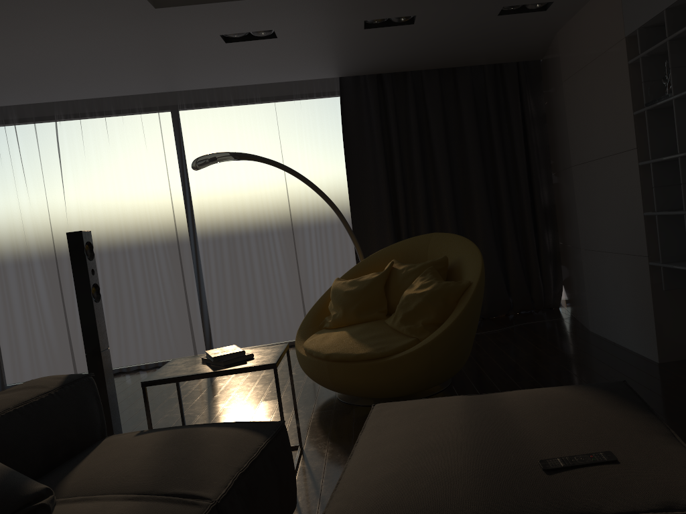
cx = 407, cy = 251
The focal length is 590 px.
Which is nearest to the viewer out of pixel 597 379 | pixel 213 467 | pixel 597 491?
pixel 597 491

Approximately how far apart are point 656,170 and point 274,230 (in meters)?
3.62

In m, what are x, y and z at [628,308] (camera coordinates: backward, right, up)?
(-4.17, 1.56, -0.40)

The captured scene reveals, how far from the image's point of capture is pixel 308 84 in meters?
5.87

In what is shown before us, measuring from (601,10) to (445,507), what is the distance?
11.8 feet

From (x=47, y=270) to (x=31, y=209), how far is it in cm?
59

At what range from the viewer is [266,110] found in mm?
5798

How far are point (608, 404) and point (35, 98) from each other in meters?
5.03

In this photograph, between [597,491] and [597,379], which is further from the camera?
[597,379]

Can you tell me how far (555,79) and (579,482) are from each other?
14.1 feet

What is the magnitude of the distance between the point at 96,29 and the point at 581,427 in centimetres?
352

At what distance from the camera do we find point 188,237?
5.75 meters

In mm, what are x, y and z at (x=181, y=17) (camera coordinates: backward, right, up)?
(-3540, -1360, 1403)

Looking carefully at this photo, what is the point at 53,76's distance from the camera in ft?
14.3

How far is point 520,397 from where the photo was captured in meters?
2.17

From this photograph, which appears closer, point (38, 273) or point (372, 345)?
point (372, 345)

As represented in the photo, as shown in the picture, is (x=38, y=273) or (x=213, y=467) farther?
(x=38, y=273)

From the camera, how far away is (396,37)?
14.6ft

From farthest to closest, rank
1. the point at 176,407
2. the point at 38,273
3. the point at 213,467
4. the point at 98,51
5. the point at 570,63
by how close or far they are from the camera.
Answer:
the point at 38,273 → the point at 570,63 → the point at 176,407 → the point at 98,51 → the point at 213,467

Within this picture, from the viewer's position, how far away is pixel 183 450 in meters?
2.04

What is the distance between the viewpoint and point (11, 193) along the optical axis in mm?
5425

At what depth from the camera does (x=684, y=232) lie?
3.62m

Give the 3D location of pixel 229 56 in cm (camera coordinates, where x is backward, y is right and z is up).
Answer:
(-440, -133, 146)
